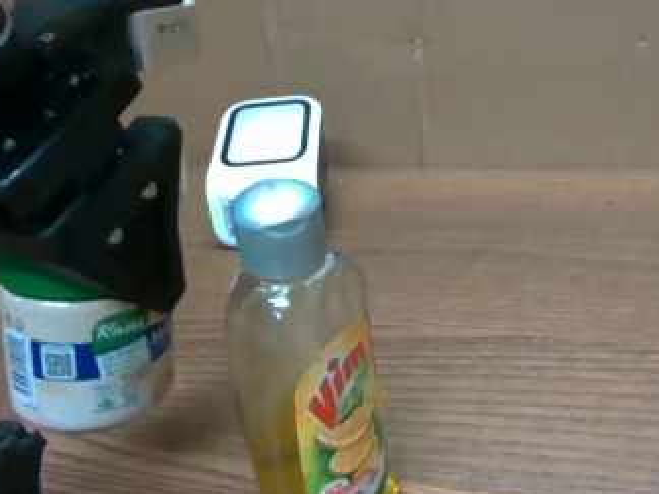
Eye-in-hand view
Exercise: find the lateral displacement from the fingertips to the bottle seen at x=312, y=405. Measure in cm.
2.6 cm left.
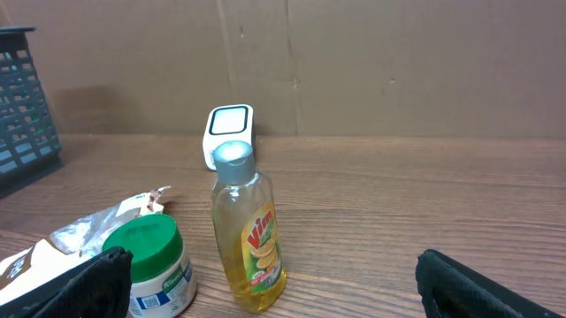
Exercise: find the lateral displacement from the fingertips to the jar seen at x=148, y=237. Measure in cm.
12.1 cm left.
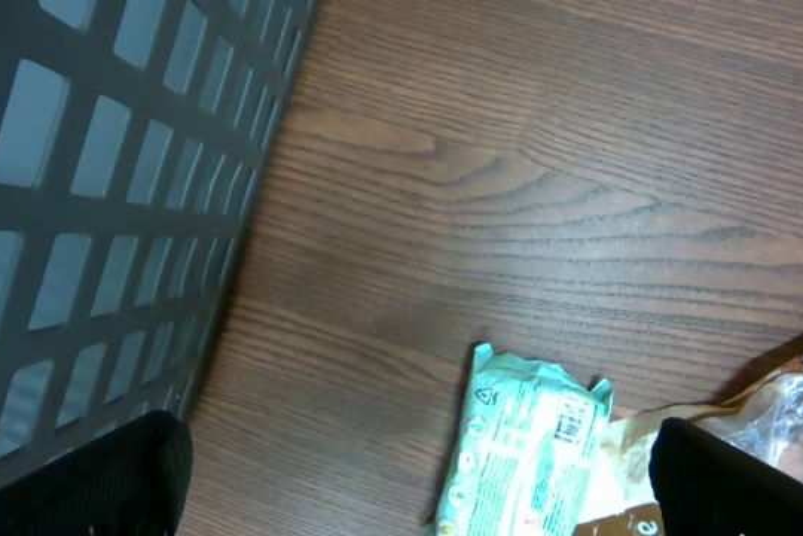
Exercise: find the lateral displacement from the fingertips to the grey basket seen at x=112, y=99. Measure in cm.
7.5 cm left.
